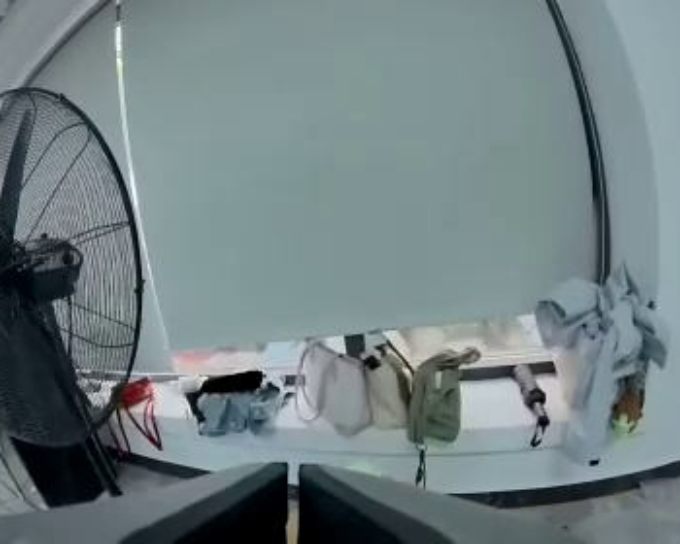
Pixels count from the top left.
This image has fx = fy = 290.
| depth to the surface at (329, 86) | 92.5 centimetres. |
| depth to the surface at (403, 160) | 92.7 centimetres. |
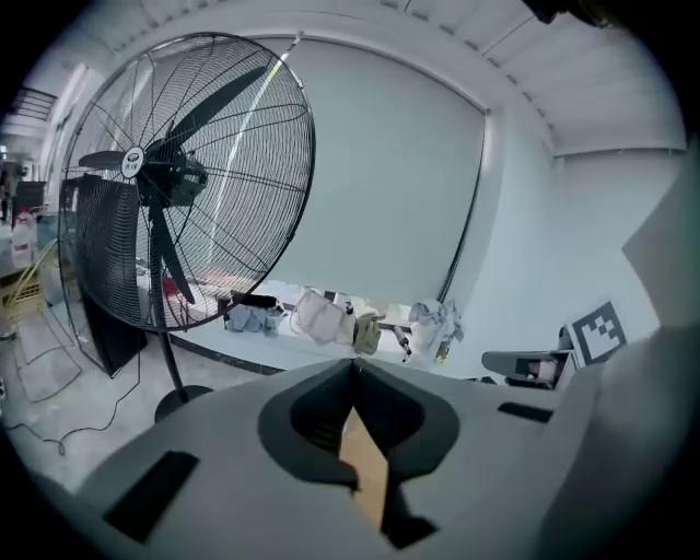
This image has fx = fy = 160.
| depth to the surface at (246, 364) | 91.0 centimetres. |
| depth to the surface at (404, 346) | 107.0 centimetres. |
